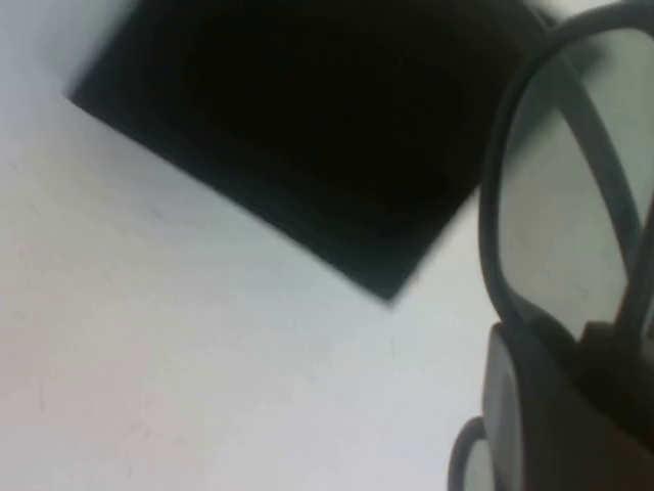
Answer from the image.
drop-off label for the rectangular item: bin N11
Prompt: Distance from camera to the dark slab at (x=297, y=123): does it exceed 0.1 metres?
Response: yes

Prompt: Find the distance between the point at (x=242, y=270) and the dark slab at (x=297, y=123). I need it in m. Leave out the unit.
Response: 0.080

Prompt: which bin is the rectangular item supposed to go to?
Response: bin N11

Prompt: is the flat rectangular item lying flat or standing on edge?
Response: lying flat

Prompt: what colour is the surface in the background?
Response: white or pale grey

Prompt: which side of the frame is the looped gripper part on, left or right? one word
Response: right

